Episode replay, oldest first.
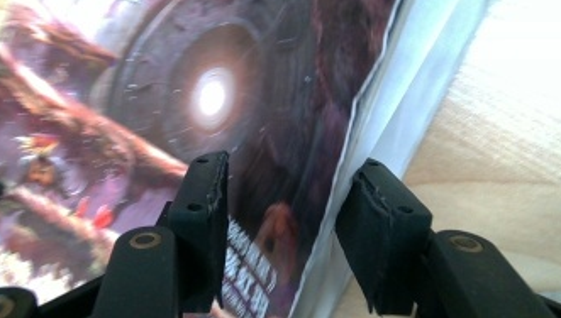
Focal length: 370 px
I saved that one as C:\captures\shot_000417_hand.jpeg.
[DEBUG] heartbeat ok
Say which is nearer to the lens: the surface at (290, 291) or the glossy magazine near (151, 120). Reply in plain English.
It's the surface at (290, 291).

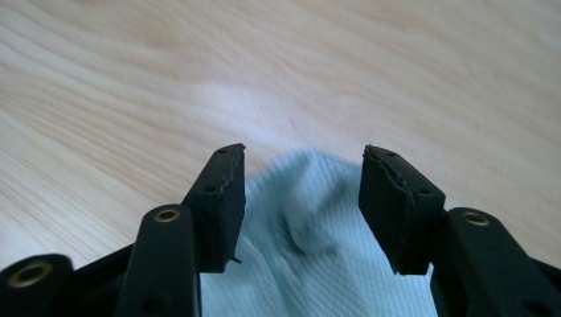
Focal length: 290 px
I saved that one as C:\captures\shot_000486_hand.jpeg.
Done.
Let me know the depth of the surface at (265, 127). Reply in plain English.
I'd say 16.0 centimeters.

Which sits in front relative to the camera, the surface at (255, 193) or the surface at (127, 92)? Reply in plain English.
The surface at (255, 193) is nearer the lens.

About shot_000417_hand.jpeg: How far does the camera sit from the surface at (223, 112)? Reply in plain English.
12.0 centimeters.

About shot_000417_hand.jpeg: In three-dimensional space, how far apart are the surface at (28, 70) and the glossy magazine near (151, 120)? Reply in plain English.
Somewhere around 7.6 centimeters.

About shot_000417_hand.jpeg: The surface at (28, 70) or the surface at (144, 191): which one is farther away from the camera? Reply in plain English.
The surface at (28, 70) is deeper.

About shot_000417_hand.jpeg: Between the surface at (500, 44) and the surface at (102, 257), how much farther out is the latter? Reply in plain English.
Roughly 2.6 centimeters farther from the camera.

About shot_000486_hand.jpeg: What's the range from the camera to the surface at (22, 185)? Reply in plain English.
Estimated at 13.5 centimeters.

